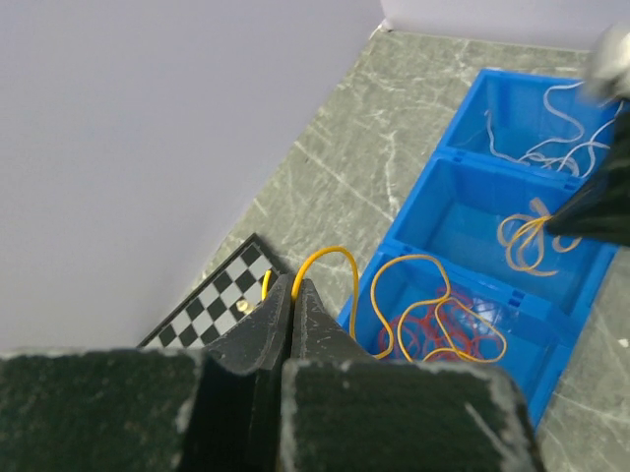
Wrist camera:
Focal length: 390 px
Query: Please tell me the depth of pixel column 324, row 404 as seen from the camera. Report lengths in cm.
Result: 3.2
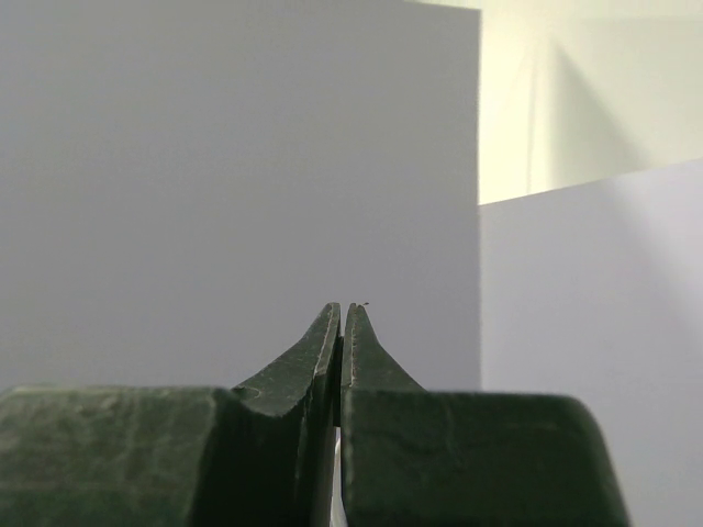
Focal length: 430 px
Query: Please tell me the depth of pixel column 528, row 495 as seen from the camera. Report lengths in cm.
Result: 2.9
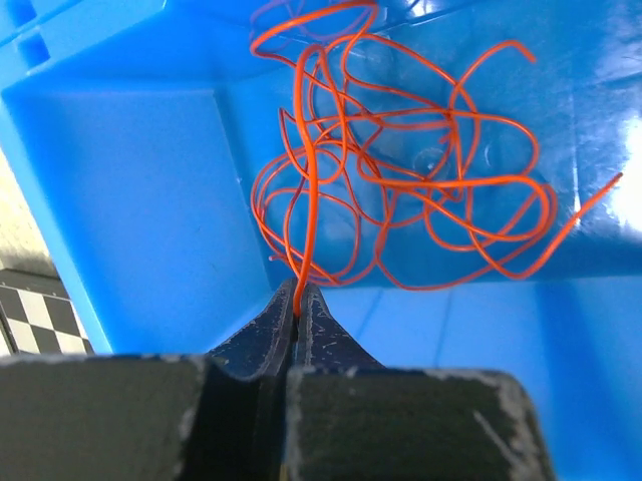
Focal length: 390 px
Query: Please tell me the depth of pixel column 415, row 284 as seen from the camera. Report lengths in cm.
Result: 21.1
